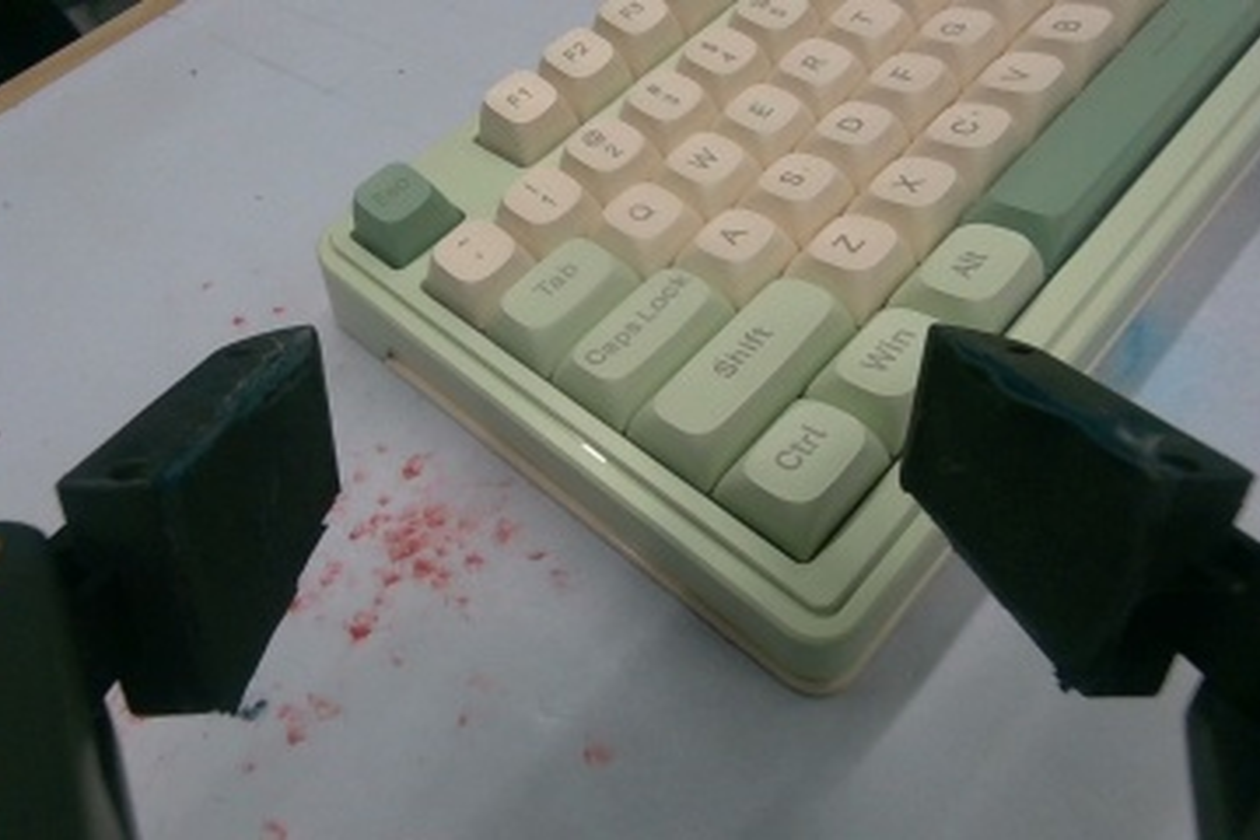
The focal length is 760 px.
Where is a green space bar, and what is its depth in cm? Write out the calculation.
Location: (1051, 197)
Edges: (1092, 79), (1161, 144)
Size in pixels = sqrt((1161 - 1092)^2 + (144 - 79)^2) = 95 px
Physical size ≈ 1.8 cm
Distance from the camera = focal length * physical size / size in pixels = 760 * 1.8 / 95 = 14.4 cm
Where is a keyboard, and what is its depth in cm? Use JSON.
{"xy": [768, 183], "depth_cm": 14.8}
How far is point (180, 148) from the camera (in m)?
0.28
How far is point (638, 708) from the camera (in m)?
0.13
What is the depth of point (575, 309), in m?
0.14
